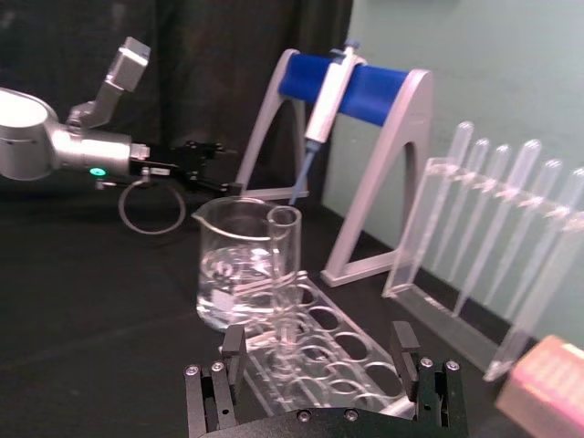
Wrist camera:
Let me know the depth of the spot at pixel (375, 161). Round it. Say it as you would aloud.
Forty-three centimetres

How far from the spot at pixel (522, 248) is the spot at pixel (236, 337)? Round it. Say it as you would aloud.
Seventy-four centimetres

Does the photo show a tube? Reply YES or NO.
YES

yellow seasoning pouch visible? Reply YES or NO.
NO

